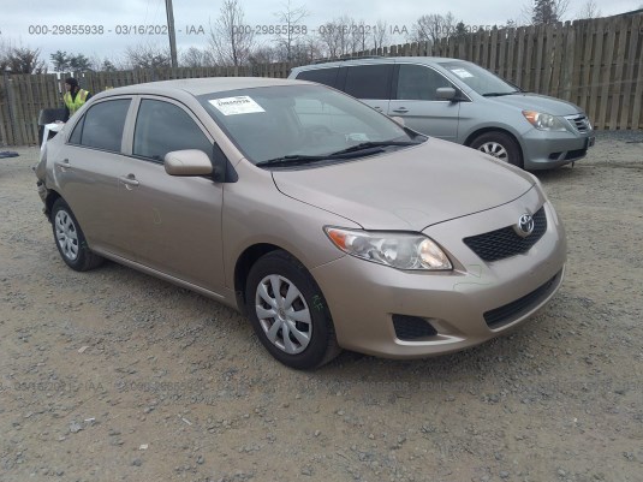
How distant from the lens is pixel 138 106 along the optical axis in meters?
4.35

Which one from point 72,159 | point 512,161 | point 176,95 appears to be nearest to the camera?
point 176,95

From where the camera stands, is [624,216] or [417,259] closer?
[417,259]

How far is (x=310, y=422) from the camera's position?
292 centimetres

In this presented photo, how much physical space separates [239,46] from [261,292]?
1011 inches

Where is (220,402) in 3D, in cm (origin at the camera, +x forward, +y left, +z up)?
(314, 55, -88)

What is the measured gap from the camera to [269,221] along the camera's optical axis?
318 cm

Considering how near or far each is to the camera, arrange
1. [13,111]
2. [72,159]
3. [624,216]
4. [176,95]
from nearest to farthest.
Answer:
[176,95] < [72,159] < [624,216] < [13,111]

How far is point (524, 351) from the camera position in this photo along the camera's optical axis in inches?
133

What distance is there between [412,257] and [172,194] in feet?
5.82

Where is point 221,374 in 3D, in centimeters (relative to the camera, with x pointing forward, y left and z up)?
(341, 59, -79)

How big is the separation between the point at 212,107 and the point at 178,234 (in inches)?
34.5

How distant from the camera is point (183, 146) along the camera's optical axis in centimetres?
385

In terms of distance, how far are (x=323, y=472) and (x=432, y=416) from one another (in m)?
0.66

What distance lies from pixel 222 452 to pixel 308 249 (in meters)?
1.08

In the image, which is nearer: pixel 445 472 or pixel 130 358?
pixel 445 472

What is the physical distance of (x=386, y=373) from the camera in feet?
10.8

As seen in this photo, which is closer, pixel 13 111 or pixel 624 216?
pixel 624 216

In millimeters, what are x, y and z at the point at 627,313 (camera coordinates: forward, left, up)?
(3763, -2020, -475)

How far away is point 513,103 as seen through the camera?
762 cm

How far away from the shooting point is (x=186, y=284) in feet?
13.0

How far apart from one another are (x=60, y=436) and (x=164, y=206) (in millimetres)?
1575

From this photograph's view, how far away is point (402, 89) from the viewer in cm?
837
